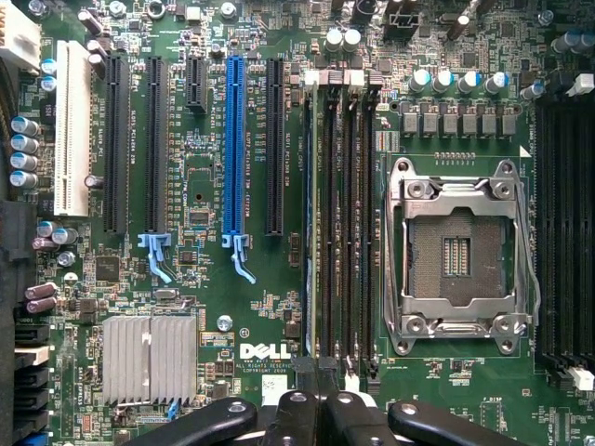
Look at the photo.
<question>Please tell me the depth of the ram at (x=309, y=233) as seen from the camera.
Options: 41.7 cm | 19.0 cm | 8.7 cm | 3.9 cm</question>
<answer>19.0 cm</answer>
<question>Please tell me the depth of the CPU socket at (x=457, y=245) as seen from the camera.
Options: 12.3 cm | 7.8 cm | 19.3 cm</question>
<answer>19.3 cm</answer>
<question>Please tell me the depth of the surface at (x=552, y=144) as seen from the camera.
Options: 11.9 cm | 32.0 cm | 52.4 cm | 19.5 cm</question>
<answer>19.5 cm</answer>
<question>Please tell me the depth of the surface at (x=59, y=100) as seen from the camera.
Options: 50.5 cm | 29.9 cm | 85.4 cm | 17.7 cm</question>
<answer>17.7 cm</answer>
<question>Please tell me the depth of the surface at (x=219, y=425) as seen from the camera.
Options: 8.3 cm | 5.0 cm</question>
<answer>8.3 cm</answer>
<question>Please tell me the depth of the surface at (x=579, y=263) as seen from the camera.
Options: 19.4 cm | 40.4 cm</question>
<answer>19.4 cm</answer>
